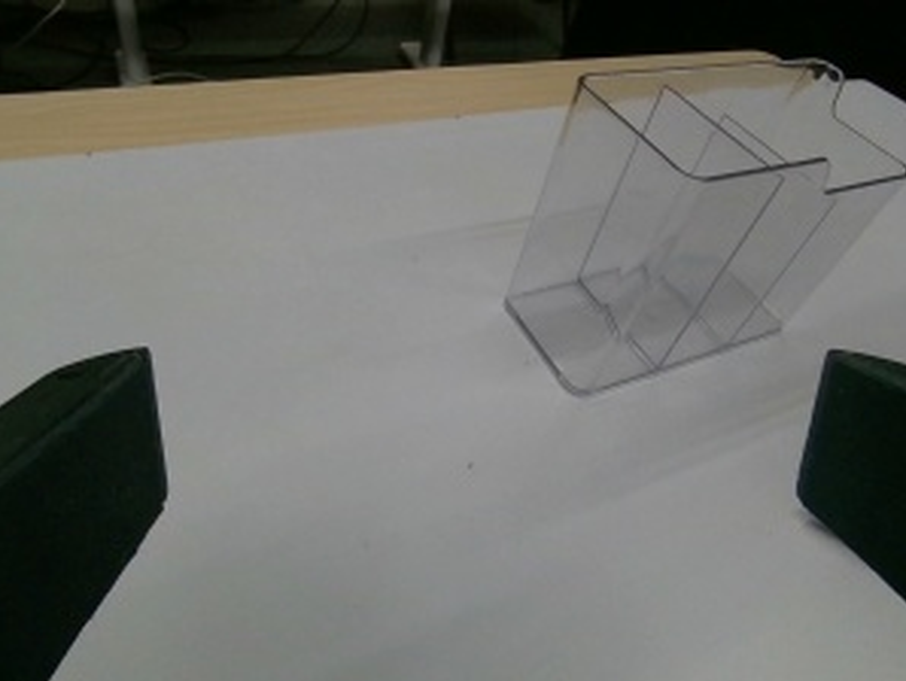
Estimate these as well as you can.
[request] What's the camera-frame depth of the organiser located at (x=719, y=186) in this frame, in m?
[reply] 0.192 m
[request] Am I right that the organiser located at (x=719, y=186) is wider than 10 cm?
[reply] Yes
